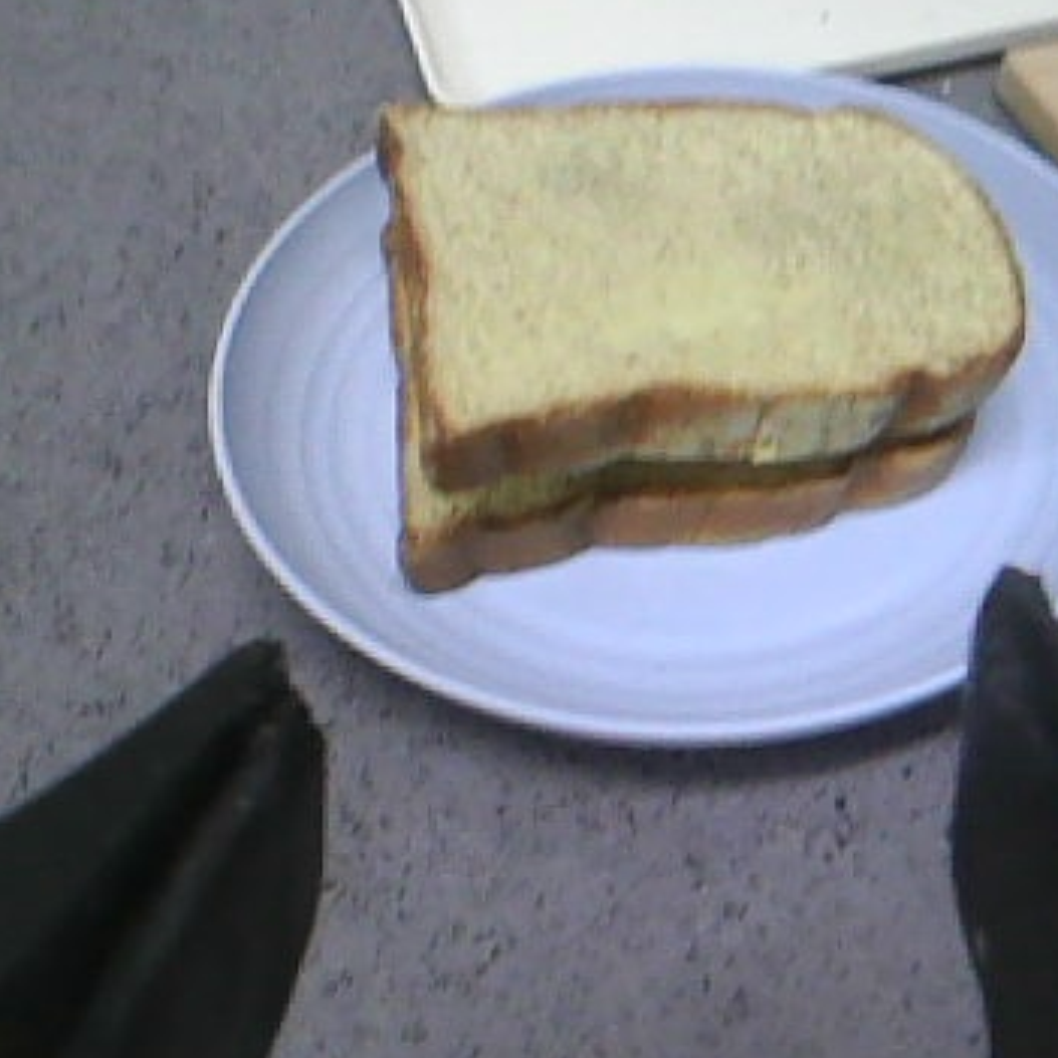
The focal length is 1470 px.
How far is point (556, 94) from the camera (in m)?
0.420
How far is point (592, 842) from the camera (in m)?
0.296
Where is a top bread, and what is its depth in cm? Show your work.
Pixel: (643, 281)
Endpoints: (396, 299), (1012, 250)
Span in pixels = sqrt((1012 - 396)**2 + (299 - 250)**2) = 618 px
Real span ~ 14.2 cm
Depth = focal length * real span / span in pixels = 1470 * 14.2 / 618 = 33.8 cm
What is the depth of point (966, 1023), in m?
0.269
